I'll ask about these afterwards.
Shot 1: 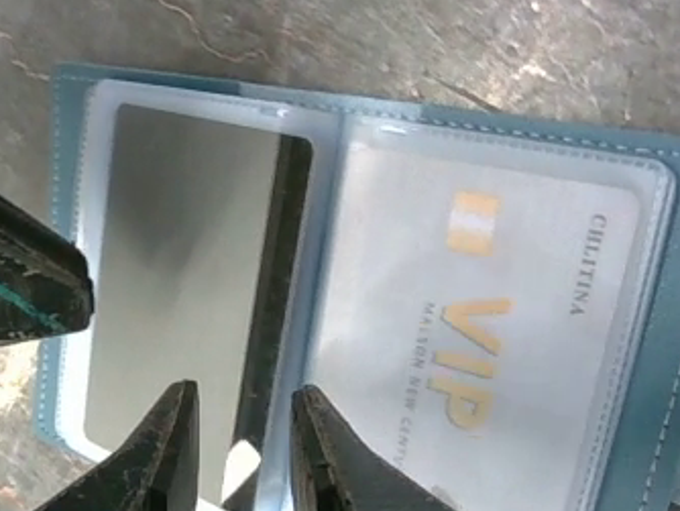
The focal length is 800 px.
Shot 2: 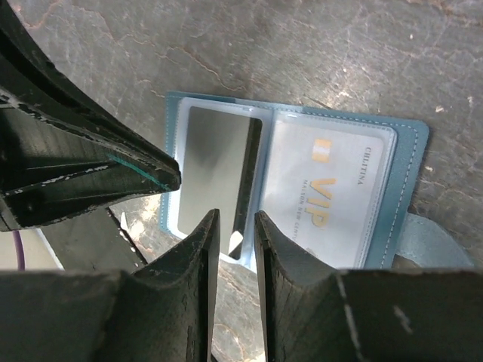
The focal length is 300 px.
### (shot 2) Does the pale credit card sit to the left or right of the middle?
right

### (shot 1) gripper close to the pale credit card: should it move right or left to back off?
left

